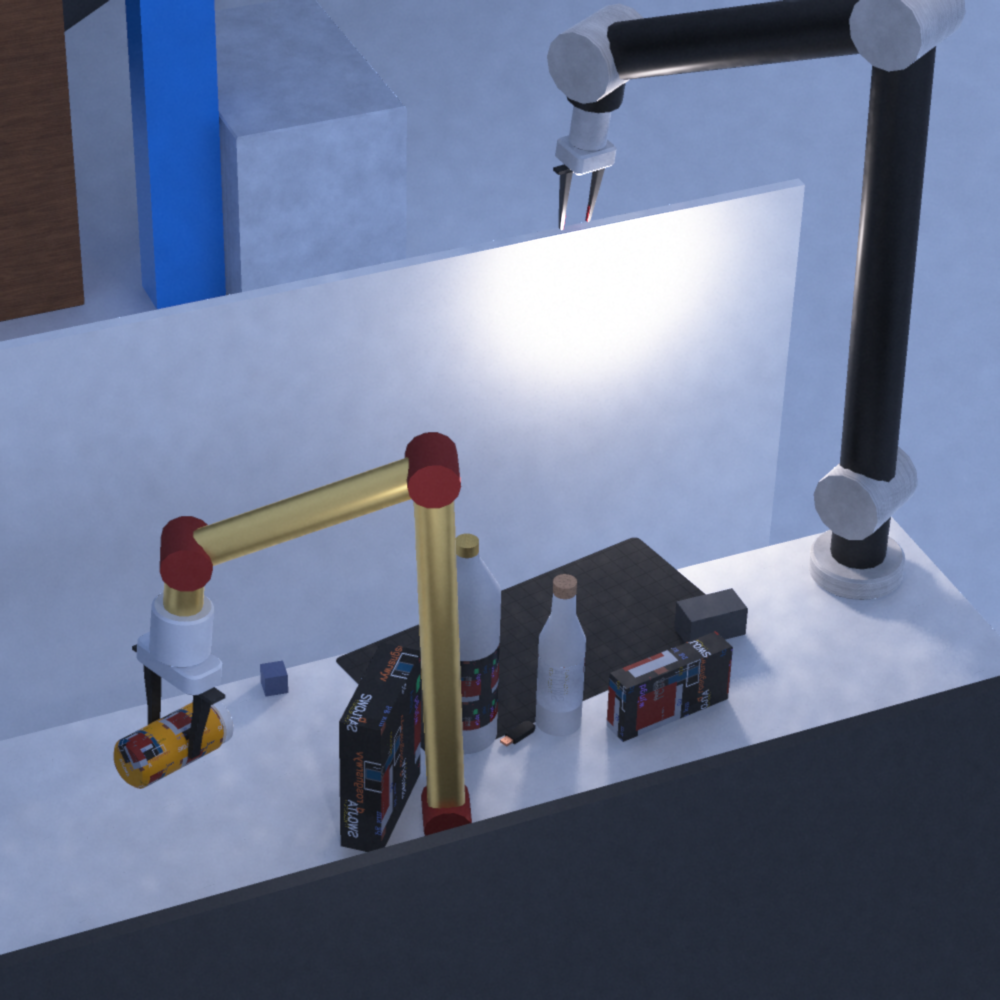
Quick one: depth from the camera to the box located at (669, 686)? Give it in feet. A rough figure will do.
The range from the camera to the box located at (669, 686) is 12 ft.

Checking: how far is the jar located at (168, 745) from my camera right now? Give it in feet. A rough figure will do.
Measured from the camera, the jar located at (168, 745) is 11 ft away.

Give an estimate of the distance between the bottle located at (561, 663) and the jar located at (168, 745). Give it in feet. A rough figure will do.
distance from the bottle located at (561, 663) to the jar located at (168, 745) is roughly 2 ft

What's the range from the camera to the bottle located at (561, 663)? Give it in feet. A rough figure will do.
The z-distance from the camera to the bottle located at (561, 663) is 12 ft.

